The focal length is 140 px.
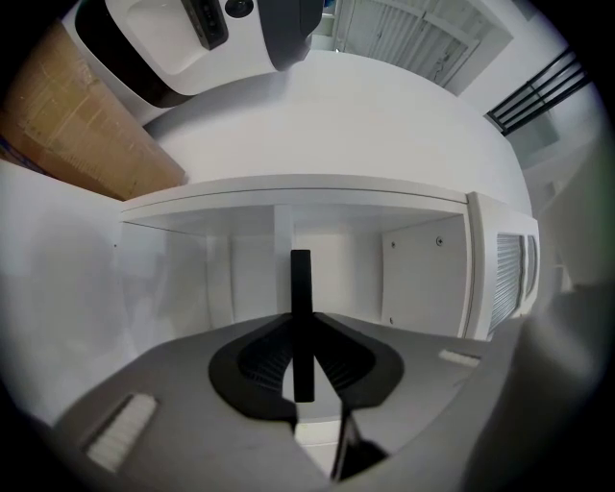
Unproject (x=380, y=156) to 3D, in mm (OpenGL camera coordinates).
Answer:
(233, 276, -386)

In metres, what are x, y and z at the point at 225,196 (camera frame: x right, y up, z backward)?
(-0.077, 0.046, -0.126)

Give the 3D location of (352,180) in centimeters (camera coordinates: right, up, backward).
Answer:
(4.5, 6.1, -12.9)

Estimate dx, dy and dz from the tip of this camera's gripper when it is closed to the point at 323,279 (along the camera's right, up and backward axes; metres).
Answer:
(0.037, -0.038, -0.257)

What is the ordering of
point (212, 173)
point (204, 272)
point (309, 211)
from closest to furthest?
point (309, 211) → point (204, 272) → point (212, 173)

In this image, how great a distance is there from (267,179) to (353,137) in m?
0.420

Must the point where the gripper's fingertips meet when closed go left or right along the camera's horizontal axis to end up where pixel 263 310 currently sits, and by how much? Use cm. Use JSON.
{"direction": "left", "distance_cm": 11.6}

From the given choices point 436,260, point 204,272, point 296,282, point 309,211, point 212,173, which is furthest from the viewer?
point 212,173

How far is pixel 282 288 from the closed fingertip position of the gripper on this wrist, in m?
0.033

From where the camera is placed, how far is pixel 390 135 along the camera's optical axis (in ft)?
1.304

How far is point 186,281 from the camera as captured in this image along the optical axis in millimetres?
264

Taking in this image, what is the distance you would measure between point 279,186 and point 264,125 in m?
0.425

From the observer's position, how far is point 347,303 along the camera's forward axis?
36.0 centimetres

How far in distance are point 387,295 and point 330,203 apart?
1.050ft

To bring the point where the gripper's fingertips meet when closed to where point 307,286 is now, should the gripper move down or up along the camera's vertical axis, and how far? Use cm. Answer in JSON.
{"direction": "up", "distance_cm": 2.0}

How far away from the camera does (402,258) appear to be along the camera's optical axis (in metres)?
0.275

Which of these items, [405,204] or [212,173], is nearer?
[405,204]

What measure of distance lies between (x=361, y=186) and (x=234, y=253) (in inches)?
13.25

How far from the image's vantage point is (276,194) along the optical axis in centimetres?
12.7

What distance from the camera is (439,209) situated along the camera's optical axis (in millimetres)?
131

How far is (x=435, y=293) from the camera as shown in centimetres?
18.2

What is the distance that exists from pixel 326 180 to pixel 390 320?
14.20 inches

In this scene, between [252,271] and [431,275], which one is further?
[252,271]

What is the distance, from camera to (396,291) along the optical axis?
293 millimetres

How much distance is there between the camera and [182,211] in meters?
0.125

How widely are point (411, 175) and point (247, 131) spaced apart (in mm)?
550

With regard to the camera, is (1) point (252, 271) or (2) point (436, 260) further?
(1) point (252, 271)
